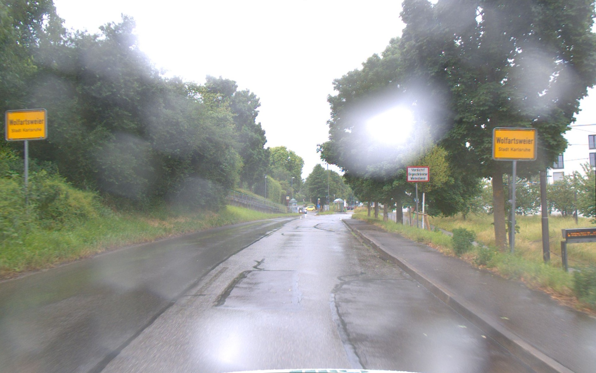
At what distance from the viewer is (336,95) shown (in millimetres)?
32722

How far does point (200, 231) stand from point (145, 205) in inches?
127

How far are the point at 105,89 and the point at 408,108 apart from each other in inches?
709

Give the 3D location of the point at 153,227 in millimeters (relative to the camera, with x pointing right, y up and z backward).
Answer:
(-5142, -1435, -17283)

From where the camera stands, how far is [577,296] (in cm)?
652

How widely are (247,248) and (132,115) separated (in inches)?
319

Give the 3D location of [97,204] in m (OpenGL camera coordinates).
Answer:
(-6.07, -0.59, -14.80)

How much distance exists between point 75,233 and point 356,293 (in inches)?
298

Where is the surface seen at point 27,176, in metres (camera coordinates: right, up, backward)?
(-7.76, 0.20, -14.11)

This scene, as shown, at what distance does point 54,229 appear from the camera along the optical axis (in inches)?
466

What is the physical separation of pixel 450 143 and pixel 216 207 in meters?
20.5

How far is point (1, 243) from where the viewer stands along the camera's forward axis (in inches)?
355

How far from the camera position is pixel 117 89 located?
16.4m

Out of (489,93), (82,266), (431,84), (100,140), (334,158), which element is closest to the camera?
(82,266)

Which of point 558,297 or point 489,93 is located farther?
point 489,93

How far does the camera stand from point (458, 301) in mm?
6700

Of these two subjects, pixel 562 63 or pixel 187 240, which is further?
pixel 187 240

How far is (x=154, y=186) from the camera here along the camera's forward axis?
67.2 feet

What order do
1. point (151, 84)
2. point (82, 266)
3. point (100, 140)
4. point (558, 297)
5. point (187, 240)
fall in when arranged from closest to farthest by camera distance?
point (558, 297) → point (82, 266) → point (100, 140) → point (151, 84) → point (187, 240)

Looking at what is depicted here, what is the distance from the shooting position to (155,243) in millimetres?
15108

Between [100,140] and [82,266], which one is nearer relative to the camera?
[82,266]

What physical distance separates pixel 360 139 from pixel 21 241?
22.6 metres

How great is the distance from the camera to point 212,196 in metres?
30.2
